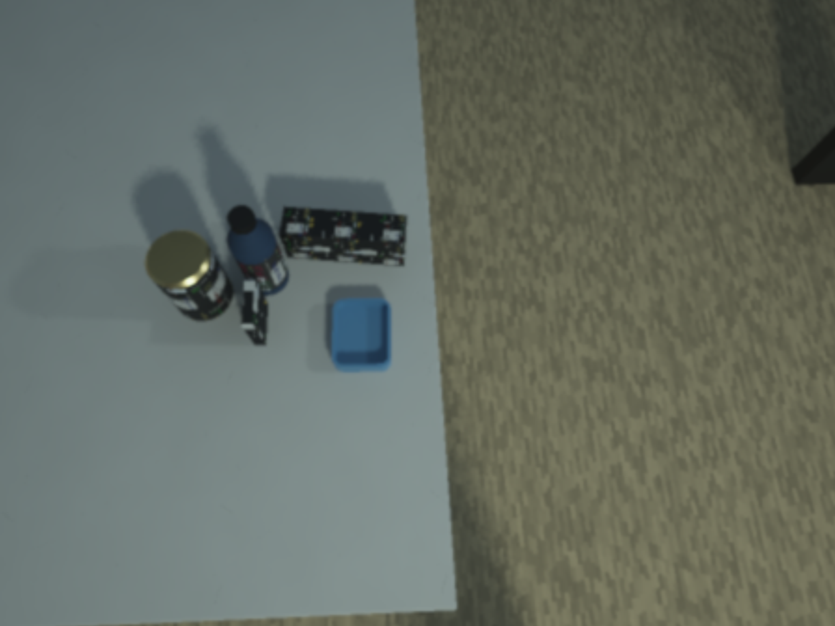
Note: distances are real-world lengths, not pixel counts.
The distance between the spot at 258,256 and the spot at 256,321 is 7.7 cm.
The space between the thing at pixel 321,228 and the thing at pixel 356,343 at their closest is 5.6 cm.
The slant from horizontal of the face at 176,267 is 0 deg.
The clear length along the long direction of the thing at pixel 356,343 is 8.2 cm.
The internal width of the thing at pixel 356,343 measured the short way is 6.4 cm.
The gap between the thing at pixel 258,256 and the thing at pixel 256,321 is 1.2 cm.
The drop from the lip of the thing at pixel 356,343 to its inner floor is 1.7 cm.
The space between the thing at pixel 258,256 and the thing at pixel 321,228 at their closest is 0.8 cm.
